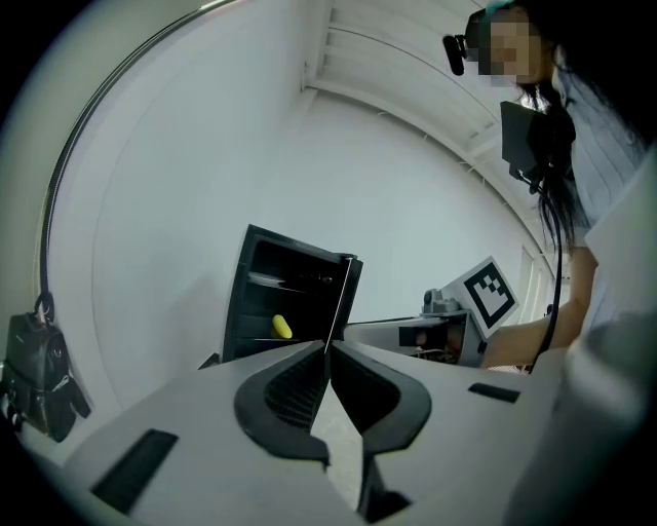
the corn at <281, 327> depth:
24.4 inches
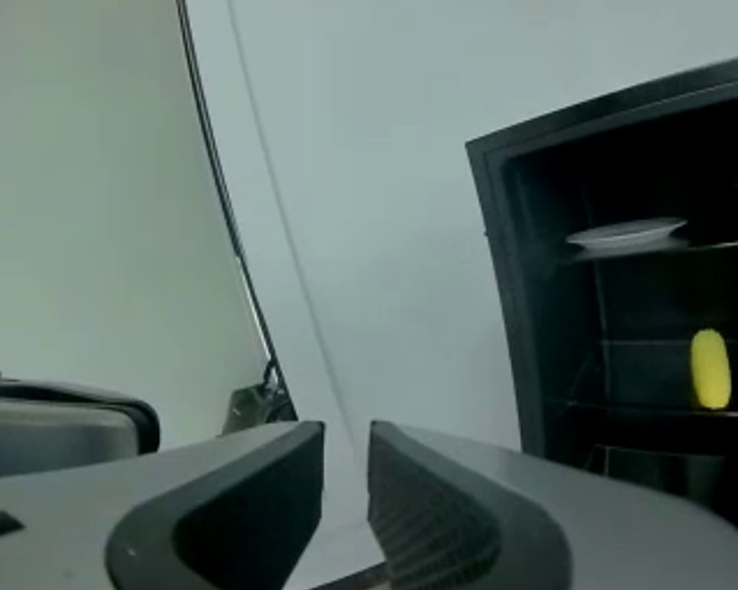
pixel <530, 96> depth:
33.6 inches
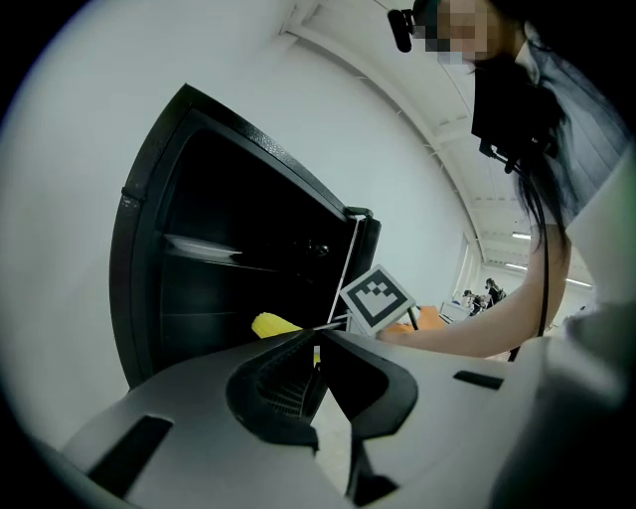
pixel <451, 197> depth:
79.3 inches
